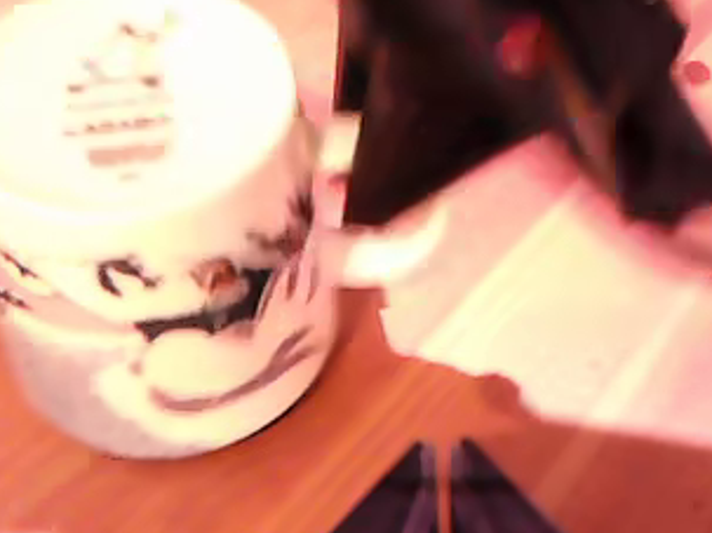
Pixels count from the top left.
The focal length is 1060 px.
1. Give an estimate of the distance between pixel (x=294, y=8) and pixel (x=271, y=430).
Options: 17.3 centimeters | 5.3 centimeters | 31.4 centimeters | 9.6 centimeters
17.3 centimeters
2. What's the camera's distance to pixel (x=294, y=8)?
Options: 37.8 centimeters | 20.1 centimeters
37.8 centimeters
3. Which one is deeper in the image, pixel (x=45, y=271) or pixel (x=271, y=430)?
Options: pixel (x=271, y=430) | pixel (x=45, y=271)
pixel (x=271, y=430)
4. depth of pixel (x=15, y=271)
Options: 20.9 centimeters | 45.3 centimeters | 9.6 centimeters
20.9 centimeters
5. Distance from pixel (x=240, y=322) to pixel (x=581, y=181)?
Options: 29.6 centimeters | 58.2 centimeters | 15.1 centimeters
15.1 centimeters
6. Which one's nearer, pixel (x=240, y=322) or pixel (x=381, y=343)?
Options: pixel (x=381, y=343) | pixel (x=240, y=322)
pixel (x=240, y=322)
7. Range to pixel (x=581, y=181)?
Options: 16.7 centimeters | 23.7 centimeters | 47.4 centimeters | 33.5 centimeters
33.5 centimeters
